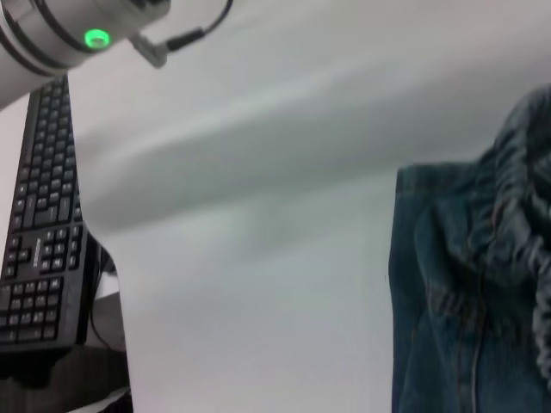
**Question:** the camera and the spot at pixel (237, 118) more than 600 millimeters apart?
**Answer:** No.

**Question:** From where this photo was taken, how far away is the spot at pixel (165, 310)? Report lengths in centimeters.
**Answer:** 34.1 centimeters.

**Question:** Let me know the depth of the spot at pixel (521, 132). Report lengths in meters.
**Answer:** 0.225 meters.

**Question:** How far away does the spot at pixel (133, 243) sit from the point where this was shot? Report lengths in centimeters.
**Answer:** 37.0 centimeters.

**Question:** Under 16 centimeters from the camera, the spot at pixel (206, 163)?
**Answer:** No.

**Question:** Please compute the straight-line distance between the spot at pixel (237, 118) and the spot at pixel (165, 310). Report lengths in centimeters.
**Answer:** 14.4 centimeters.

